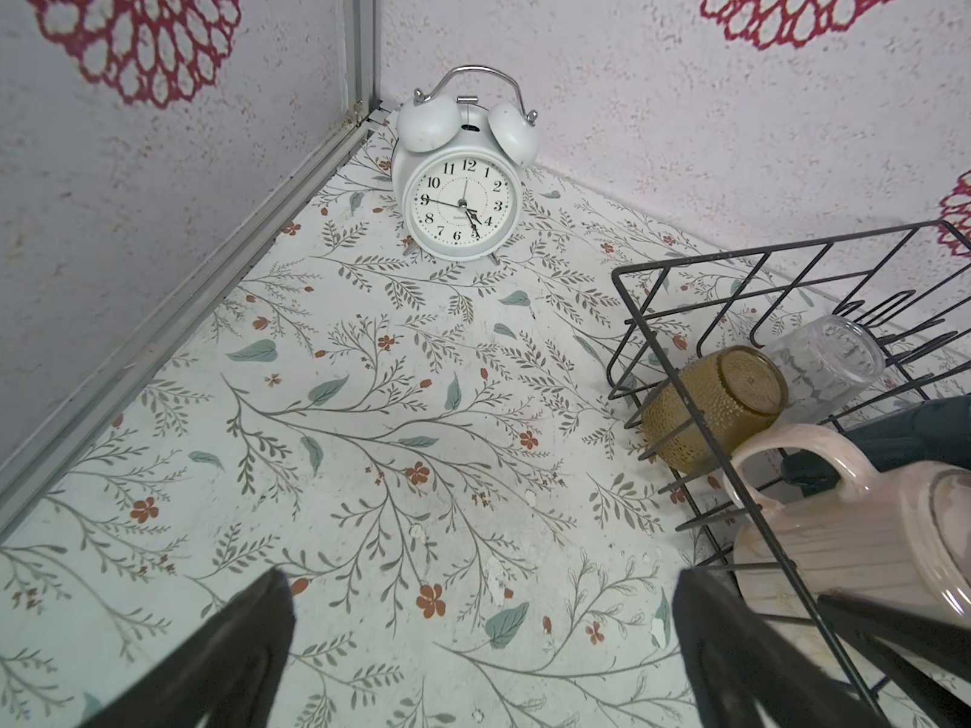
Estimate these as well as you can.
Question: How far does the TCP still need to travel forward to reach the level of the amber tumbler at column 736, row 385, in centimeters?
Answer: The amber tumbler at column 736, row 385 is 15.8 centimeters ahead.

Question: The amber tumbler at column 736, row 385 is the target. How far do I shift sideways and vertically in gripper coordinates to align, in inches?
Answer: Move 5.9 inches to the right and 1.6 inches down.

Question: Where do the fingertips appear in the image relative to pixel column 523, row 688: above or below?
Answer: The fingertips appear above pixel column 523, row 688 in the image.

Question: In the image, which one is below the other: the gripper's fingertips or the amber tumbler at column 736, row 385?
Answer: The gripper's fingertips appear below the amber tumbler at column 736, row 385 in the image.

